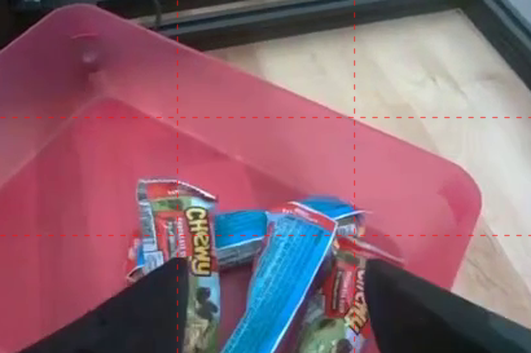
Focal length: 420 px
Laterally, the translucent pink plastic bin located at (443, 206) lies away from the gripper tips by 9 centimetres right.
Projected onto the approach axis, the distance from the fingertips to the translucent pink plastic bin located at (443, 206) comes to 10 centimetres.
